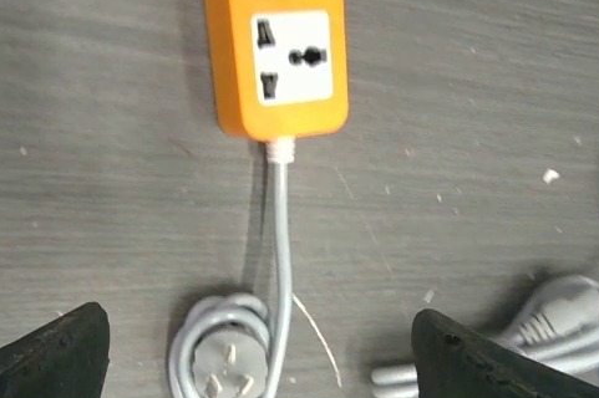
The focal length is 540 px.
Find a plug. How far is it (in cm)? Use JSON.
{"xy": [229, 370], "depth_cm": 24.0}
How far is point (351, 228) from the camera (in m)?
0.283
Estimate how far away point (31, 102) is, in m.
0.210
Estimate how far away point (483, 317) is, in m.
0.337
